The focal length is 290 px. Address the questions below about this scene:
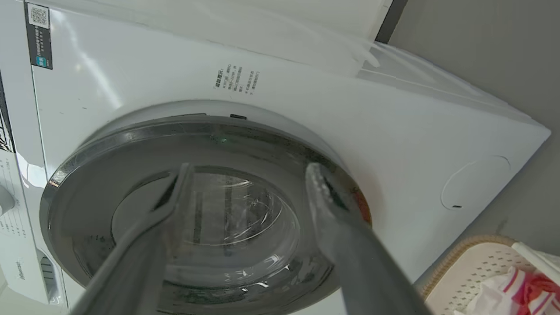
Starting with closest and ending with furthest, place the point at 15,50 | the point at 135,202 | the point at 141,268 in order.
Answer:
1. the point at 141,268
2. the point at 15,50
3. the point at 135,202

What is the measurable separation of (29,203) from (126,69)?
0.290m

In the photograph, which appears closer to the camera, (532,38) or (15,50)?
(15,50)

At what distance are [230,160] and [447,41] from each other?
66.3cm

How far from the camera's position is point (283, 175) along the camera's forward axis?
36.9 centimetres

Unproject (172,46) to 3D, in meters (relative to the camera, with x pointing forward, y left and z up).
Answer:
(0.298, 0.116, 0.121)

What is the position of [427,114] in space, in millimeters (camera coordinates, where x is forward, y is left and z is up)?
(402, -193, 57)

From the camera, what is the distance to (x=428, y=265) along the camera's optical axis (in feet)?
2.061

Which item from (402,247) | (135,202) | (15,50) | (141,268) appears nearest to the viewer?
(141,268)

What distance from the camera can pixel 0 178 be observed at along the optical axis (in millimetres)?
372

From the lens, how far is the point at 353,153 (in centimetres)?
41.8

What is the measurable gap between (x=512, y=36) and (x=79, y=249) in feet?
2.766

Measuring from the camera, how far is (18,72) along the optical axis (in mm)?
287

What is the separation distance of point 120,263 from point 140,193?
34.5 centimetres

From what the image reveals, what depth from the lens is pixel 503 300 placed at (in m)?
0.454

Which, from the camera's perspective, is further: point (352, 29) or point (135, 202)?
point (352, 29)

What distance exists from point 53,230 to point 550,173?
2.452 feet

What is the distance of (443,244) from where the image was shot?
1.939 ft

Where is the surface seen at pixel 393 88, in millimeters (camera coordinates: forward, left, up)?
(371, -139, 86)

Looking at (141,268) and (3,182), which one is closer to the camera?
(141,268)

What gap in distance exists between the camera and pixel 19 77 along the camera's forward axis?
0.290 meters

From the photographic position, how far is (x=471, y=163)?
1.537ft

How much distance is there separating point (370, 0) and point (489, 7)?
0.376 m
